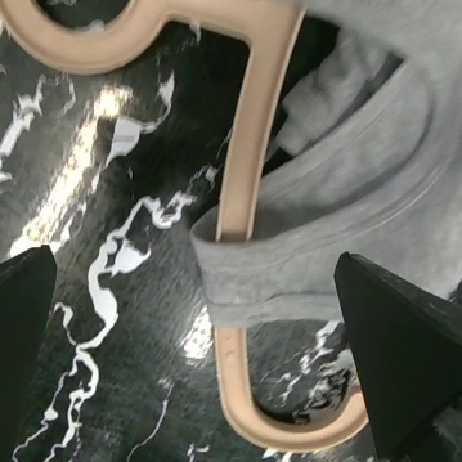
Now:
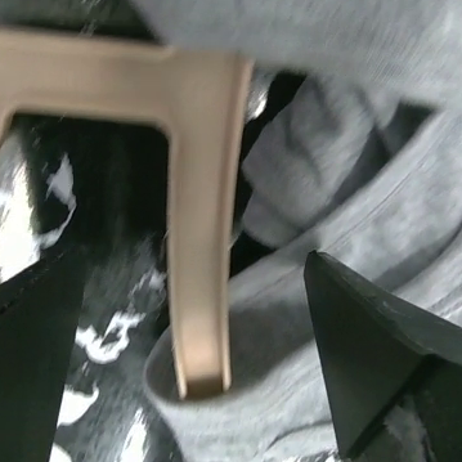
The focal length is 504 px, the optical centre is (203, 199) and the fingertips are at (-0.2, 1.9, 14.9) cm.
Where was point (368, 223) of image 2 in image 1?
[356, 144]
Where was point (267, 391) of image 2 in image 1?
[274, 246]
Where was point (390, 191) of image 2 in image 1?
[372, 119]
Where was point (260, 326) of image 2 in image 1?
[275, 218]
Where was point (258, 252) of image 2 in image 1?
[283, 159]
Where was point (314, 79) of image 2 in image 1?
[337, 48]
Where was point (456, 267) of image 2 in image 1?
[409, 176]
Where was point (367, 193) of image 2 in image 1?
[357, 116]
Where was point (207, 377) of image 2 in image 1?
[236, 231]
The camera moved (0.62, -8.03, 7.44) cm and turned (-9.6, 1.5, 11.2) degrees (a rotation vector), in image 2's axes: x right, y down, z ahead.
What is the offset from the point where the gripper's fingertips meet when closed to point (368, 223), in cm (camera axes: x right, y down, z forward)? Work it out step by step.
Same point in image 1: (356, 144)
Lens distortion: small
With the camera's turn undone = (356, 144) rotated by (9.6, -1.5, -11.2) degrees = (325, 29)
Shift in y = 29 - 223 = -194 px
Pixels from centre = 29 - 199 = -170 px
Depth = (focal length * move down - pixels from centre * move ahead) / shift = (504 * (-8.03) - (-170) * 7.44) / (-194) = (-4047.12 - (-1264.8)) / (-194) = -2782.32 / (-194) = 14.3 cm
Right of the camera = (x - centre x) * depth / focal length = (368 - 203) * 14.3 / 504 = 4.7 cm
Down from the camera = (y - centre y) * depth / focal length = (223 - 199) * 14.3 / 504 = 0.7 cm
From the fingertips = (right, down, depth) - fingertips = (4.7, 0.7, 14.3) - (-0.2, 1.9, 14.9) = (4.9, -1.2, -0.6) cm
Between the fingers? maybe
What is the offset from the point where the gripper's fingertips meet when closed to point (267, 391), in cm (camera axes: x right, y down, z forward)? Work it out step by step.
Same point in image 1: (274, 246)
Lens distortion: small
With the camera's turn undone = (274, 246) rotated by (9.6, -1.5, -11.2) degrees = (260, 148)
Shift in y = 148 - 391 = -243 px
Pixels from centre = 148 - 199 = -51 px
Depth = (focal length * move down - pixels from centre * move ahead) / shift = (504 * (-8.03) - (-51) * 7.44) / (-243) = (-4047.12 - (-379.44)) / (-243) = -3667.68 / (-243) = 15.1 cm
Right of the camera = (x - centre x) * depth / focal length = (267 - 203) * 15.1 / 504 = 1.9 cm
Down from the camera = (y - centre y) * depth / focal length = (391 - 199) * 15.1 / 504 = 5.8 cm
From the fingertips = (right, down, depth) - fingertips = (1.9, 5.8, 15.1) - (-0.2, 1.9, 14.9) = (2.1, 3.9, 0.2) cm
Between the fingers? no
